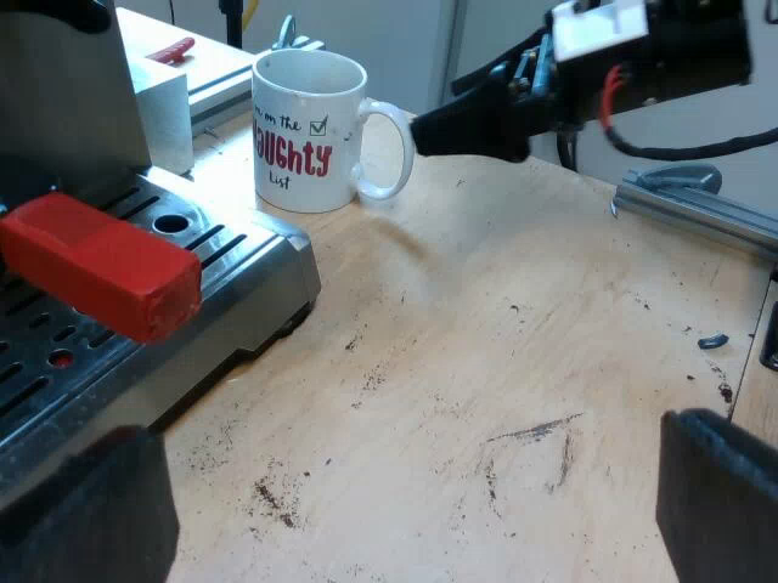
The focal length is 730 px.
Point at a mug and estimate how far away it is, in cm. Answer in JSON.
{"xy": [304, 134], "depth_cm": 51.4}
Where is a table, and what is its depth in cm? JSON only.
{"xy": [511, 364], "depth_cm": 45.0}
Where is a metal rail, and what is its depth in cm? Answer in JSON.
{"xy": [699, 207], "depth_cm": 60.2}
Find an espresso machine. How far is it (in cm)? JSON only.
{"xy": [67, 103], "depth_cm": 38.9}
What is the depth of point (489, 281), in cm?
51.6
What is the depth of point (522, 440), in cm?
40.4
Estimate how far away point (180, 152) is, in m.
0.555
